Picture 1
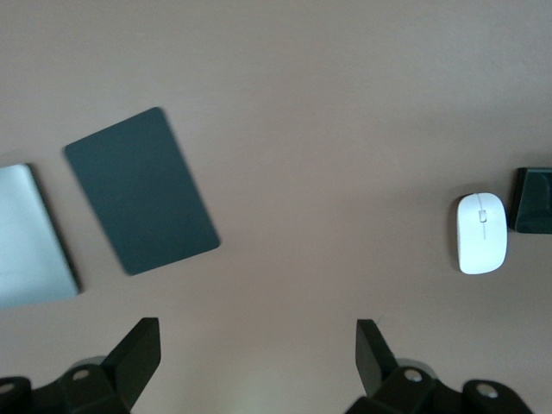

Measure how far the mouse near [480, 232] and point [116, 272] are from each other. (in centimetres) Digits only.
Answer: 51.8
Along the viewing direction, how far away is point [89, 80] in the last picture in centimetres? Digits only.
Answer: 43.3
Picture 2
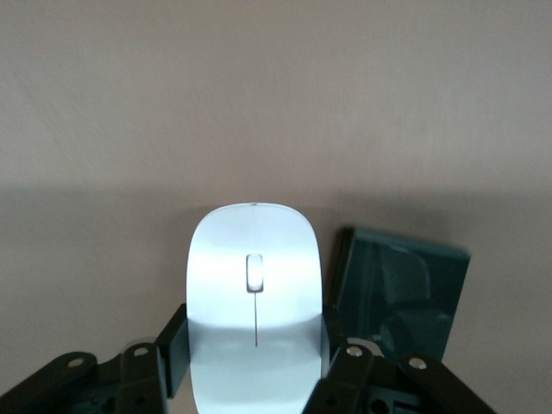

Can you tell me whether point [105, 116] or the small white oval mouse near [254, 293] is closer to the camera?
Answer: small white oval mouse near [254, 293]
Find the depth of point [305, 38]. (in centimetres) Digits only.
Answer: 17.5
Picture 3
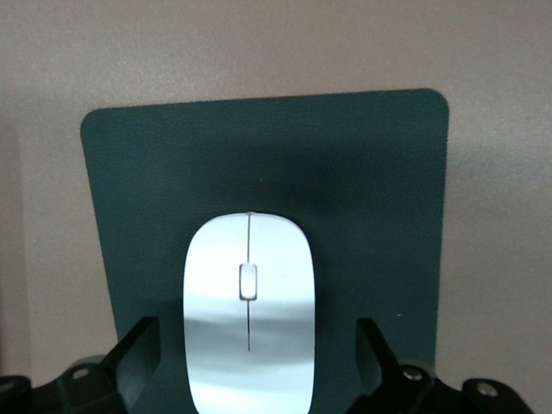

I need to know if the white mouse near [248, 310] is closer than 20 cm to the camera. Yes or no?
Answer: Yes
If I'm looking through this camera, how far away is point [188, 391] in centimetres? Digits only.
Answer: 17.8
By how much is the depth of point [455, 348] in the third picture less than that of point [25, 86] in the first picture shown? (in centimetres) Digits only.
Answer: 27.0
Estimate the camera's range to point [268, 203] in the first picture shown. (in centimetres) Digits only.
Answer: 45.8
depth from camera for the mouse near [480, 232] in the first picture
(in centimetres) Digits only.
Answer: 42.3
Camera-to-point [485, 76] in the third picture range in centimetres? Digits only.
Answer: 14.4
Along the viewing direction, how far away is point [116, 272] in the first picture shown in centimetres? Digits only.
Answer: 50.9
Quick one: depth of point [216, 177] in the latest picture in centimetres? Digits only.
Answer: 15.3
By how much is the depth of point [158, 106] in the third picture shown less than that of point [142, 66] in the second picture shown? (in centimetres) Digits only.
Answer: 2.2
